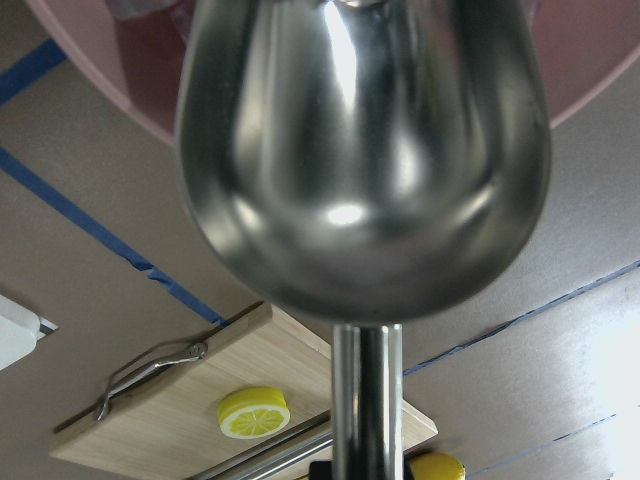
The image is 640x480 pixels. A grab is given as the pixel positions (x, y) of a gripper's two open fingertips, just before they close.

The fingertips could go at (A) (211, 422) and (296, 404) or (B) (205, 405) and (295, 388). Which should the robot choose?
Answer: A

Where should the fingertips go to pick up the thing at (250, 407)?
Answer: [[205, 418], [299, 399]]

